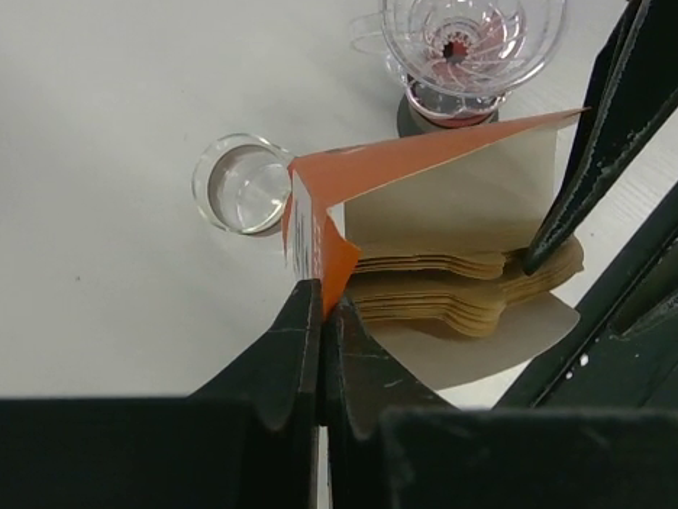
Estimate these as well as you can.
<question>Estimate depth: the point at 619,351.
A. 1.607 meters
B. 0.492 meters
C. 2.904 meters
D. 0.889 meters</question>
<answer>B</answer>
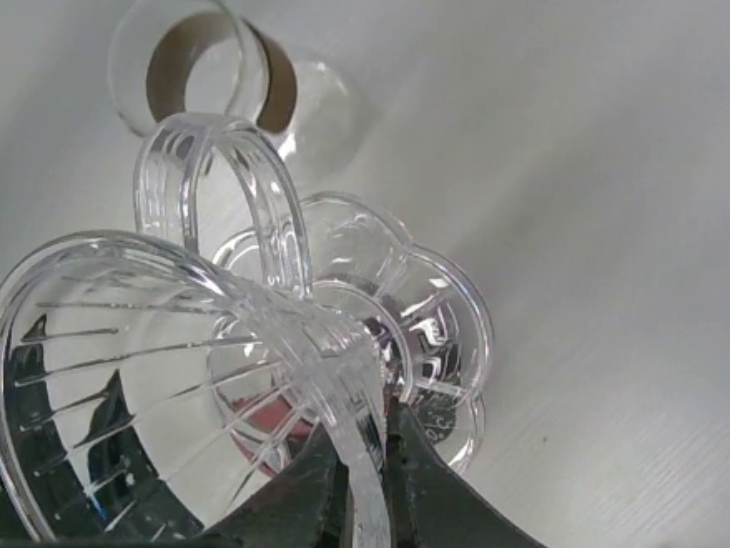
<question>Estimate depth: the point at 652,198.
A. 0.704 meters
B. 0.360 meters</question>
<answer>B</answer>
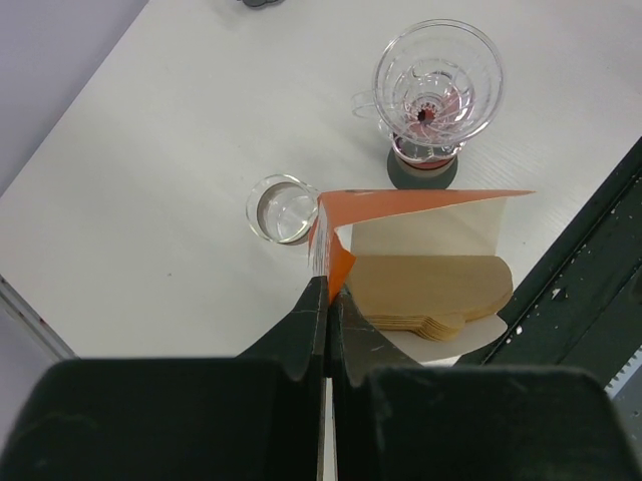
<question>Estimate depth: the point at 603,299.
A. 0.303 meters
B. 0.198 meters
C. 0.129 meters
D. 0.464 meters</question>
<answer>D</answer>
